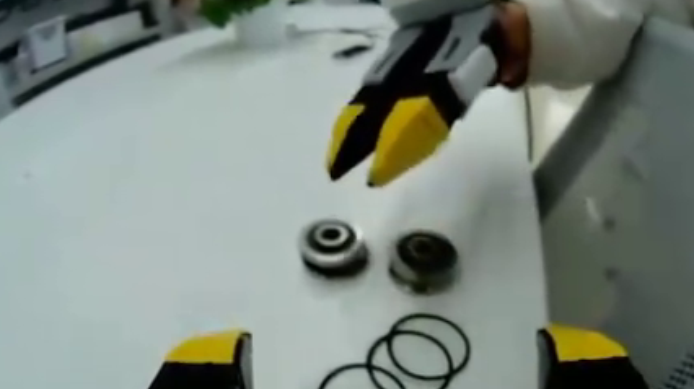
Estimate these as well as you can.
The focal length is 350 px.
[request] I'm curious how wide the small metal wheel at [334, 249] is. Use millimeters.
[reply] 41 mm.
